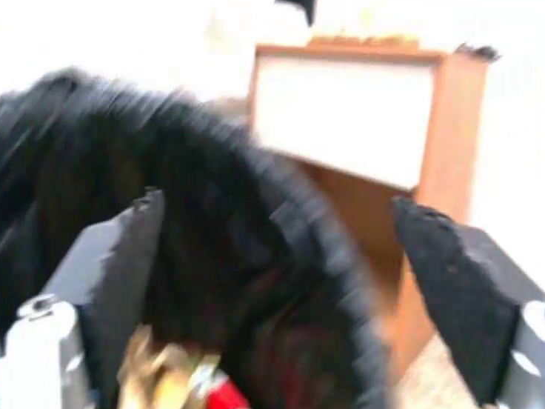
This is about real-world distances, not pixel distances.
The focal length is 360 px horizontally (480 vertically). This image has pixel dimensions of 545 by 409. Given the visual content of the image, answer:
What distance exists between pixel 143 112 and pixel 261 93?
52.7cm

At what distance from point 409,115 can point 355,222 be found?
1.463 ft

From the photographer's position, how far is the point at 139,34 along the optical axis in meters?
0.607

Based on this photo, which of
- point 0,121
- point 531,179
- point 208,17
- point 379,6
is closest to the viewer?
point 0,121

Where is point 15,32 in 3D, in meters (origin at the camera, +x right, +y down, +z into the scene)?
(-0.362, -0.182, 0.486)

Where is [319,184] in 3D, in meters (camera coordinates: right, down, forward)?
(0.131, -0.041, 1.037)

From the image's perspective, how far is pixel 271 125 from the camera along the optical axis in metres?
0.750

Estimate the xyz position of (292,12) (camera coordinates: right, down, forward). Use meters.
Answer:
(0.058, -0.424, 1.074)

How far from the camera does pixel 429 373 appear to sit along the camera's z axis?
72.1 centimetres

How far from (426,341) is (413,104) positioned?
0.416 m

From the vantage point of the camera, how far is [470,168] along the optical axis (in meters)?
0.836

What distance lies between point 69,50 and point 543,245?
0.982 m

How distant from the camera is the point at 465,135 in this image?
0.759 m

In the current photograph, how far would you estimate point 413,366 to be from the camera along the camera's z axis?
73.4 centimetres

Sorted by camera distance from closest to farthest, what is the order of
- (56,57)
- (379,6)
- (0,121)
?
(0,121), (56,57), (379,6)

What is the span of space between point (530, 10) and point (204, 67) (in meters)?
0.696

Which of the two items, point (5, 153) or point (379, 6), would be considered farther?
point (379, 6)

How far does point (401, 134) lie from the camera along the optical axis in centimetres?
58.9

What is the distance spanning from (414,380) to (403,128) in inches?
14.51

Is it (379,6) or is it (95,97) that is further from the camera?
(379,6)

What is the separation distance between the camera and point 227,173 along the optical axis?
0.263 m

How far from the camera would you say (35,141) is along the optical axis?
0.784 feet

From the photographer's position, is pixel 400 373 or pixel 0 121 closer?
pixel 0 121
